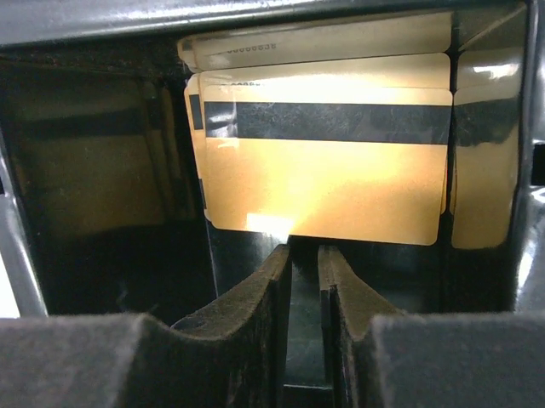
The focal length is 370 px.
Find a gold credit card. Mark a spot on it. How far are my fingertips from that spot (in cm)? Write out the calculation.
Where the fingertips would meet: pixel (306, 252), depth ~ 14.9 cm
Gold credit card: pixel (306, 48), depth ~ 10.0 cm
Forward = object depth - fingertip depth = 10.0 - 14.9 = -4.9 cm
Right of the fingertips ~ 0.2 cm
Down from the fingertips ~ -6.1 cm
Straight-line distance = sqrt(forward**2 + right**2 + down**2) = sqrt((-4.9)**2 + 0.2**2 + (-6.1)**2) = 7.8 cm
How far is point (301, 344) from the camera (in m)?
0.167
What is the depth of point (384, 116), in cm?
12.1
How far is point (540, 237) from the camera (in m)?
0.063
